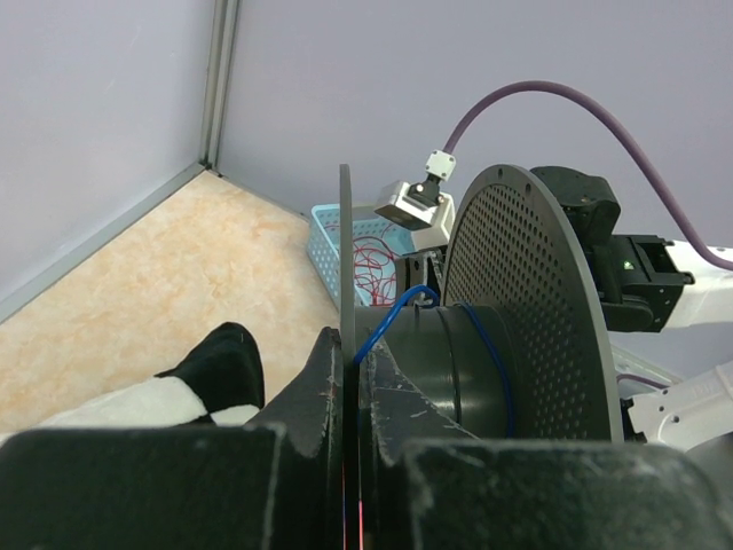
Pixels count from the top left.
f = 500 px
How much larger is the depth of point x=624, y=265 than that of point x=711, y=525 (cm)? Tell me briefly. Answer: By about 38.7cm.
How much larger is the depth of point x=604, y=56 than that of point x=326, y=409 (cm)? Tell me briefly. Answer: By about 57.9cm.
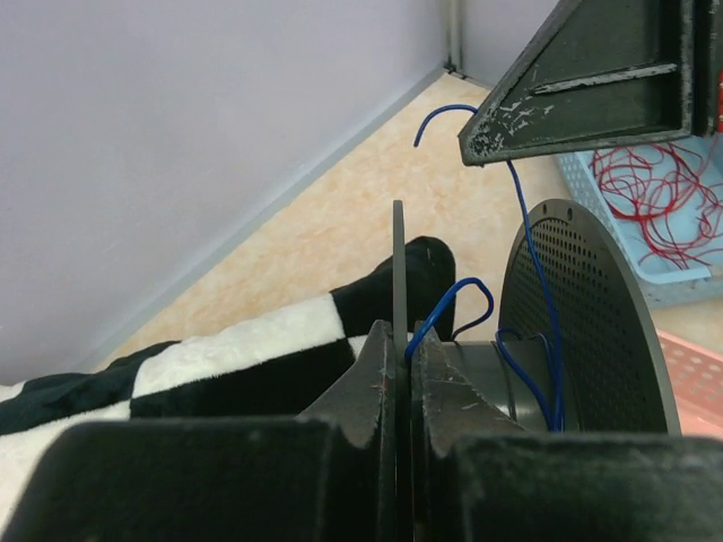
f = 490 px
How much larger is the depth of point x=79, y=295 than that of point x=620, y=417 (cm)? Tell me briefly. Answer: By about 45.8cm.
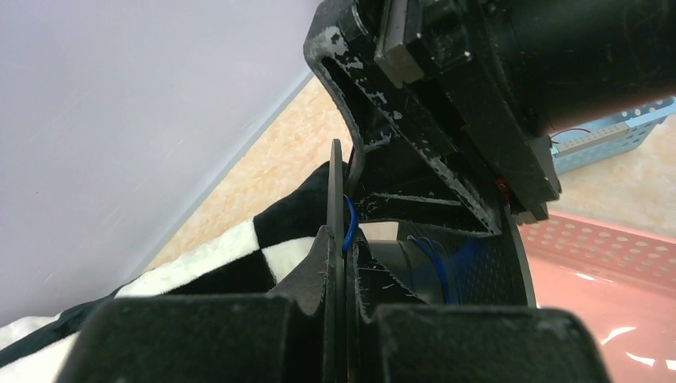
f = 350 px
How much larger is the depth of point x=633, y=242 than that of point x=404, y=94 (cm)? Tell me briefly. Answer: By about 24.8cm.
